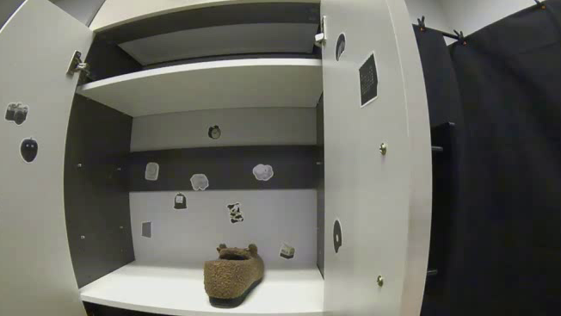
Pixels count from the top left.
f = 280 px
From the look of it, pixel x=523, y=275 is 53.9 centimetres from the camera.
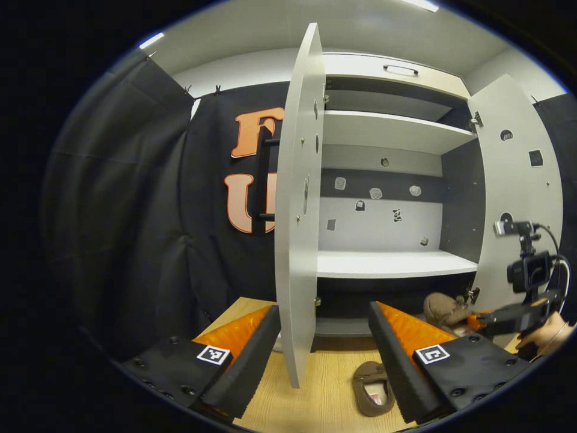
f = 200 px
From the look of it, pixel x=241, y=250 is 104.4 centimetres from the camera.
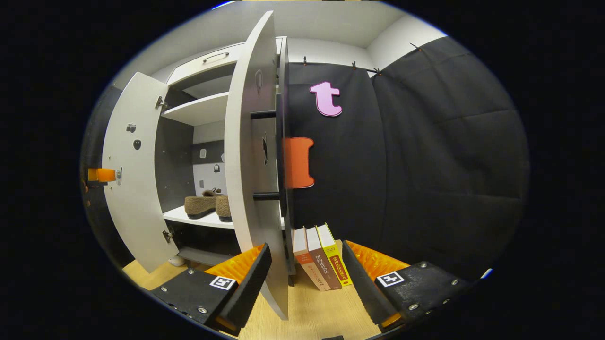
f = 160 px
From the look of it, pixel x=204, y=147 is 63.8 centimetres from the camera.
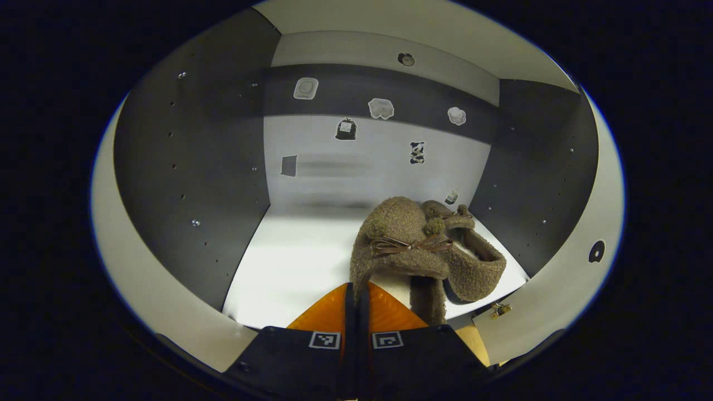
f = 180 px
From the look of it, pixel x=273, y=267 is 22.3 centimetres from the camera.
